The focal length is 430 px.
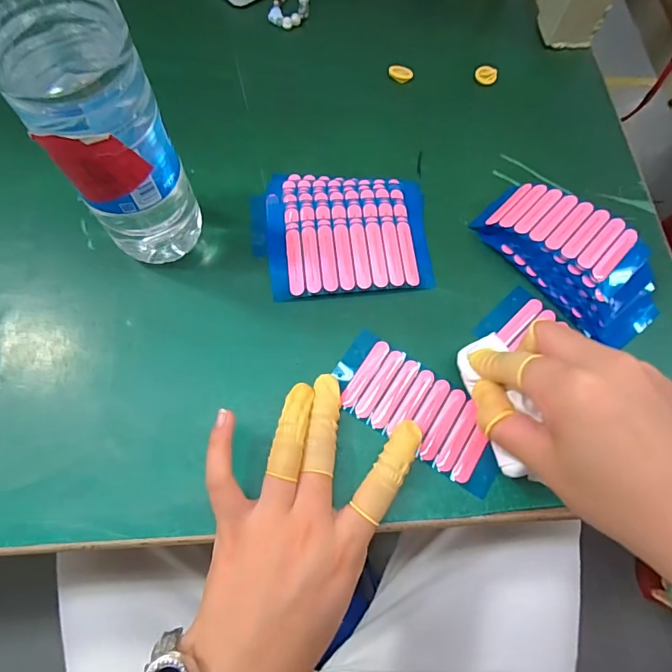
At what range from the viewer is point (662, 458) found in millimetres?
182

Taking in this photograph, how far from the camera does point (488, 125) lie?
373 millimetres

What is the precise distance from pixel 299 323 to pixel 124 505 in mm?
154

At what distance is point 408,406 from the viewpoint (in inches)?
11.05

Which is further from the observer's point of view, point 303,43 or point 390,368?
point 303,43

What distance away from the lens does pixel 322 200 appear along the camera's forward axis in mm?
329

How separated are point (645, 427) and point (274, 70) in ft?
1.293

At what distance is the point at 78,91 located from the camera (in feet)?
0.623

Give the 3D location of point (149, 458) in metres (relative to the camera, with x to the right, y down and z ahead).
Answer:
(-0.113, 0.074, 0.262)

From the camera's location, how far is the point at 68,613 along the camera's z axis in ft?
1.390

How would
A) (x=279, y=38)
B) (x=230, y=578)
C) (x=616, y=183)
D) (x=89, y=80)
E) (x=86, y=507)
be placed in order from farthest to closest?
(x=279, y=38), (x=616, y=183), (x=86, y=507), (x=230, y=578), (x=89, y=80)

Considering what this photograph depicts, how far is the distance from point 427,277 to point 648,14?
1.465 ft

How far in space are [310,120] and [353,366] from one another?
224 mm

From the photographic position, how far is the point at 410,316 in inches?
11.98

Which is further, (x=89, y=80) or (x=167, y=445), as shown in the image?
(x=167, y=445)

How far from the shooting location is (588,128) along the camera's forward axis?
0.371 m

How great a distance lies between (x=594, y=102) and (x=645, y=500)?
35.9cm

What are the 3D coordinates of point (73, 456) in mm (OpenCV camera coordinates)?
(-160, 74, 264)

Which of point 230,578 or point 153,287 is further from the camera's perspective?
point 153,287

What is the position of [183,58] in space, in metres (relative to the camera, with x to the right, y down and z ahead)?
(-0.134, -0.244, 0.377)

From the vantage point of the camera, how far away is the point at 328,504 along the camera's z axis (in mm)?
242

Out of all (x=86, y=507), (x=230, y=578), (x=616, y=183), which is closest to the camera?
(x=230, y=578)

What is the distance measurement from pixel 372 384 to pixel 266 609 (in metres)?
0.138
